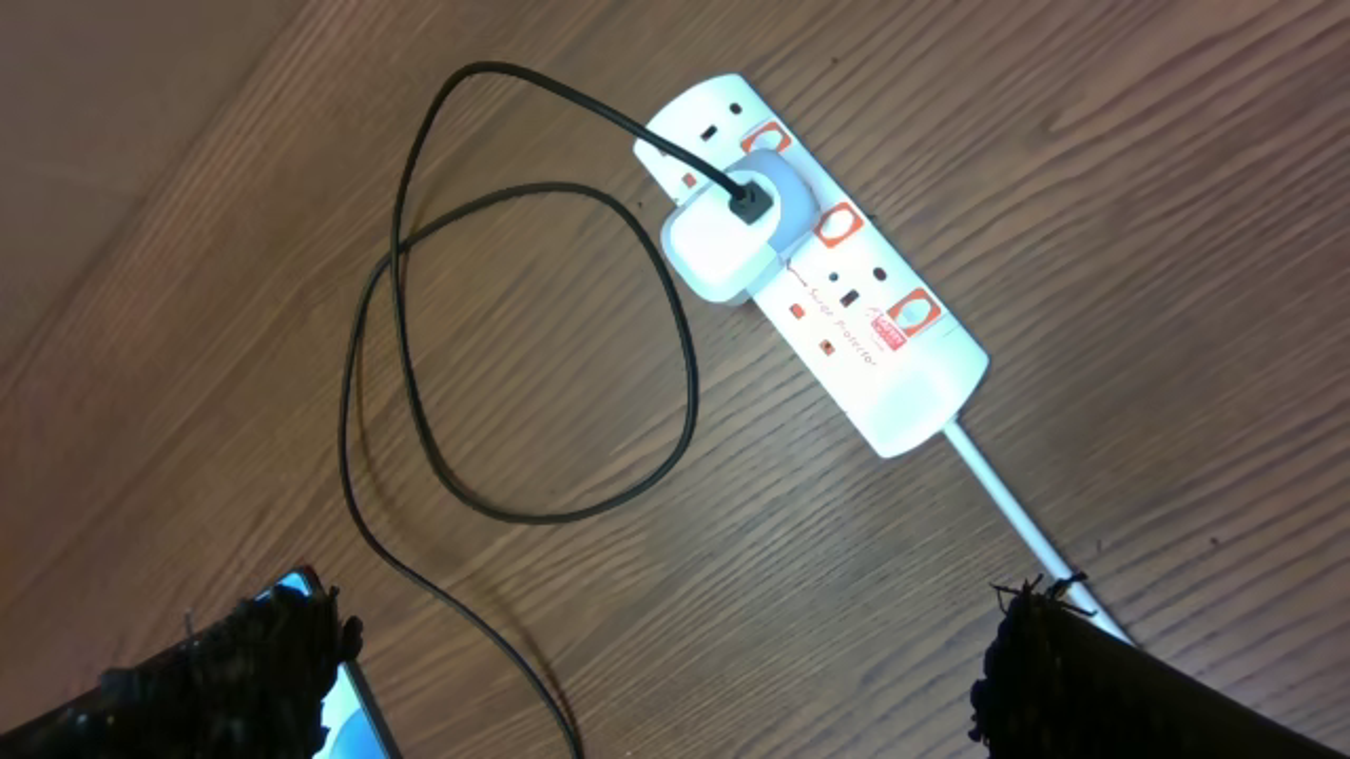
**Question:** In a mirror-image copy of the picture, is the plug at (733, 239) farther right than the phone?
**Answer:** no

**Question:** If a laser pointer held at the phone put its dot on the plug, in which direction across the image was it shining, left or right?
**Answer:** right

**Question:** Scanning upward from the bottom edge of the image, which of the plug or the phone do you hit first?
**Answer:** the phone

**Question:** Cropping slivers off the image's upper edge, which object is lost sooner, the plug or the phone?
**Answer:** the plug

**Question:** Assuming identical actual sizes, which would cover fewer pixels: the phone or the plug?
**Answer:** the phone

